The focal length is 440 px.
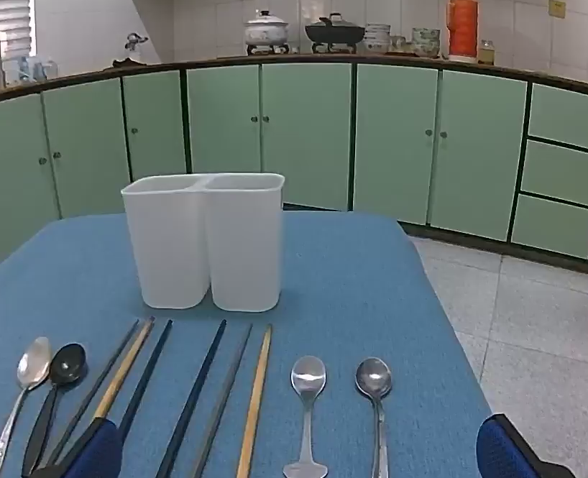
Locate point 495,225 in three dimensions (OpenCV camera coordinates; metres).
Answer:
(0.853, -0.076, 1.748)

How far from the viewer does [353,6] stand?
220.5cm

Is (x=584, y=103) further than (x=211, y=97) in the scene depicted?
No

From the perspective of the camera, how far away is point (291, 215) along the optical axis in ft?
2.242

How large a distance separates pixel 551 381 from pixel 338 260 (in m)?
0.905

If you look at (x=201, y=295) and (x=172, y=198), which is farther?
(x=201, y=295)

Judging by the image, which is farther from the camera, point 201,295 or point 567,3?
point 567,3

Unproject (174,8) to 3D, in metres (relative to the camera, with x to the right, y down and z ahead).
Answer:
(-0.818, -1.617, 2.701)

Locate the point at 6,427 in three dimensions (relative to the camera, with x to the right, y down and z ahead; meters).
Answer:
(-0.224, 0.137, 0.266)

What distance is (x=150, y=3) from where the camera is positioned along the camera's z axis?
8.235ft

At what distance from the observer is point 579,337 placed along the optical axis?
121.1 centimetres

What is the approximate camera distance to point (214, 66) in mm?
2111

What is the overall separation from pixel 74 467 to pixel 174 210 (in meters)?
0.331

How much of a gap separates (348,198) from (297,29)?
112.9 centimetres

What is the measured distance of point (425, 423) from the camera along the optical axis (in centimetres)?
28.6

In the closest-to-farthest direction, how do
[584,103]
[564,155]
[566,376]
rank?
[566,376]
[584,103]
[564,155]

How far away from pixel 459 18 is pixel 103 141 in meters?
1.596

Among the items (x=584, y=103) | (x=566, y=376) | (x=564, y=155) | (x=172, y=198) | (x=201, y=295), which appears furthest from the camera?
(x=564, y=155)

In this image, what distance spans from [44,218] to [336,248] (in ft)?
4.836

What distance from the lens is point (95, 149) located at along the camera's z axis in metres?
1.782

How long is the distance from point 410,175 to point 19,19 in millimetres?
2082

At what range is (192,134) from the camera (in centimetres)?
232.1

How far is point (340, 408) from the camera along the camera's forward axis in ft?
0.995
